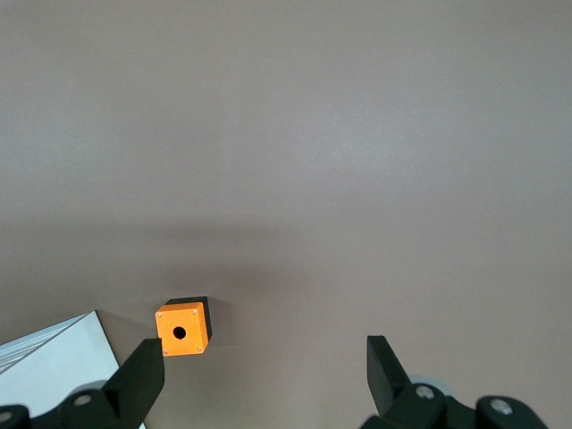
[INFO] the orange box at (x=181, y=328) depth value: 57.6 centimeters
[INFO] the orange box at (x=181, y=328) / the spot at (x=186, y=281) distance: 8.4 centimeters
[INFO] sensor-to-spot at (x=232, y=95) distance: 58.2 centimeters
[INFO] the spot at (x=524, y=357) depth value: 62.0 centimeters
